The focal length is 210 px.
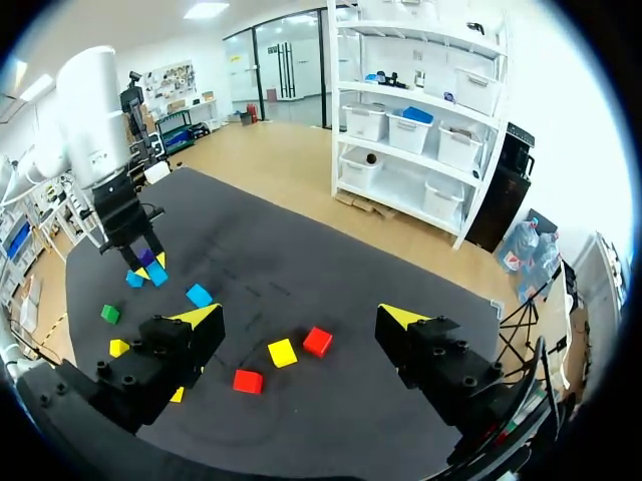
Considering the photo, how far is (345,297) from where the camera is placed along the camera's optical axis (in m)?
0.342

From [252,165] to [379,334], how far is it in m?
2.436

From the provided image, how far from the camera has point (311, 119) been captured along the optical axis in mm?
3210

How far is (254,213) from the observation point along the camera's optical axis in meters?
0.517

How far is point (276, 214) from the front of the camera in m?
0.508

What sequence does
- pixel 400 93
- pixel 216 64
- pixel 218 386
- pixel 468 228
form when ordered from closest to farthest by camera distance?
pixel 218 386 < pixel 400 93 < pixel 468 228 < pixel 216 64

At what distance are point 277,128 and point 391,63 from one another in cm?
247.5

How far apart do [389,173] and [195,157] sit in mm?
2612

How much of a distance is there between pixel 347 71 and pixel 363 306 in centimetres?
201.9

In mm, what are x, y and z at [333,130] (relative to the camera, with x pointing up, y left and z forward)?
(751, -190, 1415)

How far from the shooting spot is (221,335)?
0.316ft

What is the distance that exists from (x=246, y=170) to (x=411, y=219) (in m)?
1.744

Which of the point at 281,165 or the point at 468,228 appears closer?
the point at 468,228

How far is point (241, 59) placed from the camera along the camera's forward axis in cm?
285.2

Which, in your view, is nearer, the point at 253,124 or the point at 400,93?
the point at 400,93

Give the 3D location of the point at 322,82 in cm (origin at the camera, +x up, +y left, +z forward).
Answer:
(229.5, -22.7, 262.8)

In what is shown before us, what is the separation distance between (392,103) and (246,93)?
3.242m

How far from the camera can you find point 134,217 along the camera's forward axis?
0.673ft

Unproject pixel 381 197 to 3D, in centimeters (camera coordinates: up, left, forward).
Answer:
(26.3, -54.8, 149.1)

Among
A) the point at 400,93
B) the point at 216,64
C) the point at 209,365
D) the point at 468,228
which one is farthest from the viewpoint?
the point at 216,64

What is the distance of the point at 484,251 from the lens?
1240 millimetres

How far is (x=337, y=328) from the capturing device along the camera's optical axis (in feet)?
0.992

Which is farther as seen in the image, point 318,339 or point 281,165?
point 281,165
